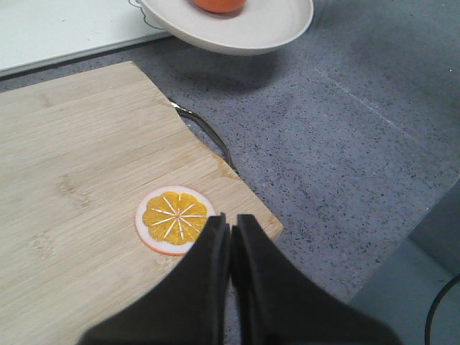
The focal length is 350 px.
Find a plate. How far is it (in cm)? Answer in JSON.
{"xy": [264, 25], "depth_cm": 41.8}
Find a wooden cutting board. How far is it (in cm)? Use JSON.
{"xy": [93, 139], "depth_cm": 29.7}
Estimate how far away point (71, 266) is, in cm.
22.8
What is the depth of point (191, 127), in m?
0.348
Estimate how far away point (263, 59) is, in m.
0.457
